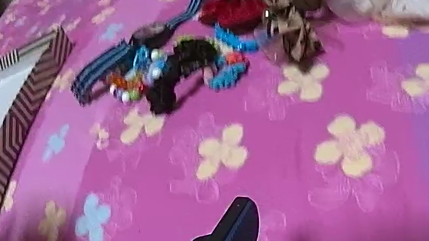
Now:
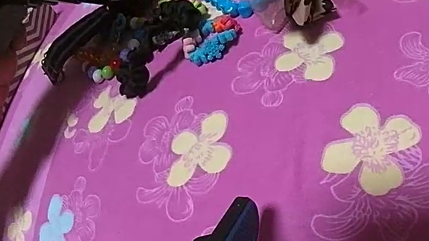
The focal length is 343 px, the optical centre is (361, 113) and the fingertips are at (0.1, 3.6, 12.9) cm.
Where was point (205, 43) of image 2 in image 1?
[221, 72]
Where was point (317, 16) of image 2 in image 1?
[308, 53]
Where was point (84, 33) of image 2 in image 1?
[111, 63]
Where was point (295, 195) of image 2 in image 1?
[296, 178]
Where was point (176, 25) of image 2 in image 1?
[197, 59]
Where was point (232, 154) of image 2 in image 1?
[247, 153]
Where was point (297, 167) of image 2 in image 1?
[296, 160]
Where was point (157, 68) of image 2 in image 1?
[182, 92]
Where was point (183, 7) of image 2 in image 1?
[201, 45]
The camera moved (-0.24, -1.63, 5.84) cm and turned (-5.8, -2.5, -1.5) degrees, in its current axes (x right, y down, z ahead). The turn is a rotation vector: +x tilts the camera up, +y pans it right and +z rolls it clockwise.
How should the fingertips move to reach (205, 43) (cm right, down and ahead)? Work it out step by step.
Match in image 1: (221, 72)
Lens distortion: too large to triangulate
Estimated depth ~ 17.8 cm
Right of the camera ~ -8.9 cm
Down from the camera ~ -4.0 cm
From the fingertips = (right, down, depth) - fingertips = (-8.9, -4.0, 17.8) - (0.1, 3.6, 12.9) = (-9.0, -7.6, 4.9) cm
Between the fingers? no
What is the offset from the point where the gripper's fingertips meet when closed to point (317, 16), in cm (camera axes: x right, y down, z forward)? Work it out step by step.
Match in image 1: (308, 53)
Lens distortion: small
Without the rotation = (308, 53) rotated by (5.8, 2.5, 1.5) degrees = (324, 16)
Shift in x = 324 - 317 = 7 px, too small to triangulate
Estimated depth ~ 18.0 cm
Right of the camera ~ -2.4 cm
Down from the camera ~ -5.3 cm
From the fingertips = (right, down, depth) - fingertips = (-2.4, -5.3, 18.0) - (0.1, 3.6, 12.9) = (-2.5, -8.9, 5.1) cm
Between the fingers? no
